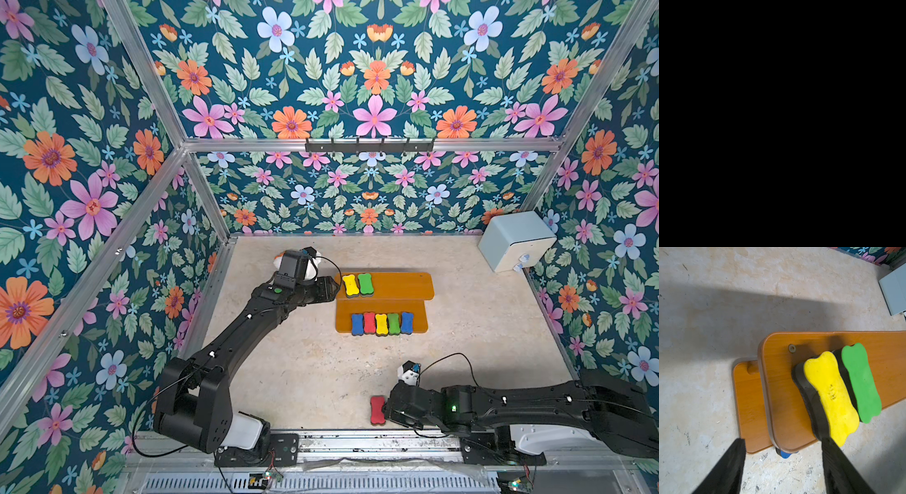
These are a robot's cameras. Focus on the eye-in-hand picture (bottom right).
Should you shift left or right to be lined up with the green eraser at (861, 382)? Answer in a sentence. To center on the green eraser at (861, 382), the arm must translate right.
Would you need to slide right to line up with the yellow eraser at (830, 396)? yes
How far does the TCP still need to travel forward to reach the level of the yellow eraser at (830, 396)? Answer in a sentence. The approach-axis offset between the TCP and the yellow eraser at (830, 396) is 3.8 centimetres.
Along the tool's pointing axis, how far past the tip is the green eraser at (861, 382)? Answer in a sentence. Along the gripper's pointing direction, the green eraser at (861, 382) lies ahead of the fingertips by 6.3 centimetres.
